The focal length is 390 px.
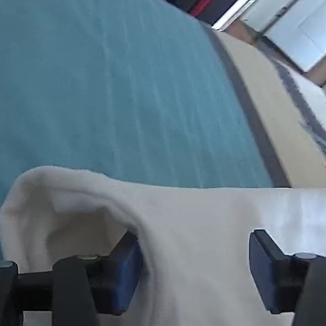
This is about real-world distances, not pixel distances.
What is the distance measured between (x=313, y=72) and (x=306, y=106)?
1638 millimetres

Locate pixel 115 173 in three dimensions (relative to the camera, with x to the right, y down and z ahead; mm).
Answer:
(-30, 7, 251)

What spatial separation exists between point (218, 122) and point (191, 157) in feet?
0.265

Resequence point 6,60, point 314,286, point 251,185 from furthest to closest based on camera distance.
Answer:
point 251,185 → point 6,60 → point 314,286

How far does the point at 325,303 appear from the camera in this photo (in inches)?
2.91

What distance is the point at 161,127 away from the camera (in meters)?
0.313

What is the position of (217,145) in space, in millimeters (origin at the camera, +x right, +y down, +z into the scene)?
(49, -16, 347)

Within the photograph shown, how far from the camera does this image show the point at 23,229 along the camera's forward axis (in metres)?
0.167

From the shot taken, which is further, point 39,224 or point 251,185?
point 251,185

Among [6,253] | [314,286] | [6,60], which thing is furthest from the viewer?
[6,60]

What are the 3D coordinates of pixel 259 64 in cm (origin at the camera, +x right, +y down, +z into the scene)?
(14.9, -15.2, 57.9)

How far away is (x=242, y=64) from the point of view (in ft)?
1.722

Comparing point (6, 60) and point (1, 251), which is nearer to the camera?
point (1, 251)

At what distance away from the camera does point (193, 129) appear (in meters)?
0.339

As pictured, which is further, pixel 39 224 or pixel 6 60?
pixel 6 60

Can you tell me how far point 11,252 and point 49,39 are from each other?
0.643ft

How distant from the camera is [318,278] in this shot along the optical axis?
0.087 metres

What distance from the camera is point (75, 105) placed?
269 millimetres

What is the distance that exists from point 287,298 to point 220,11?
124.1 cm

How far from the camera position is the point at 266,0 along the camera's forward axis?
262.4 centimetres

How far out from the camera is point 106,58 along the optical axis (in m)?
0.328

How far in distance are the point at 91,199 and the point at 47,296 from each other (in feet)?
0.265

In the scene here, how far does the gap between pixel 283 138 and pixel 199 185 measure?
200 millimetres
